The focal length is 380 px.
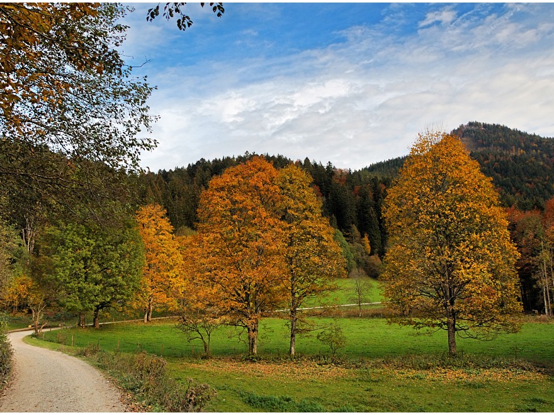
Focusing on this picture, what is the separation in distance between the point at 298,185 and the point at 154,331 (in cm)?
1936

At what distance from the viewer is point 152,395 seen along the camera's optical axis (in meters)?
10.2

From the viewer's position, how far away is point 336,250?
19284 mm

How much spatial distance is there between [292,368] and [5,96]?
14857 millimetres

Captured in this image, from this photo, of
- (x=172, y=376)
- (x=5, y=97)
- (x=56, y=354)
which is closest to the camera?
(x=5, y=97)

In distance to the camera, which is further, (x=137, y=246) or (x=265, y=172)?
(x=137, y=246)

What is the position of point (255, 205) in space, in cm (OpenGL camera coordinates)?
(-109, 11, -1907)

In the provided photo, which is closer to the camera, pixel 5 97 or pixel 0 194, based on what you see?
pixel 5 97

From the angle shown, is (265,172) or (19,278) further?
(19,278)

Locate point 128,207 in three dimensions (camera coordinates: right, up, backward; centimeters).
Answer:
(-319, -1, -813)

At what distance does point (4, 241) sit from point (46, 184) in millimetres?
12216

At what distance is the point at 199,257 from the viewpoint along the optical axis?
61.0ft

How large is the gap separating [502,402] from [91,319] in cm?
3830

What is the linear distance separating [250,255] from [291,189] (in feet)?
13.5

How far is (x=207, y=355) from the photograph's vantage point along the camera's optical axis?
20.0 m

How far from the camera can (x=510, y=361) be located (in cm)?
1676

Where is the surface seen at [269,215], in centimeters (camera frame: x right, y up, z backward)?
(-37, -40, -1940)

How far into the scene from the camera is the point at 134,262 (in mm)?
31927

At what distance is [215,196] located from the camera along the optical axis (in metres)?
18.9

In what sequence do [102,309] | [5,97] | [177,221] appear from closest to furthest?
1. [5,97]
2. [102,309]
3. [177,221]

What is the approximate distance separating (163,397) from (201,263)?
862 cm

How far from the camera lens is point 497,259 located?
53.5 feet

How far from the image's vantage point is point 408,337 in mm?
29053
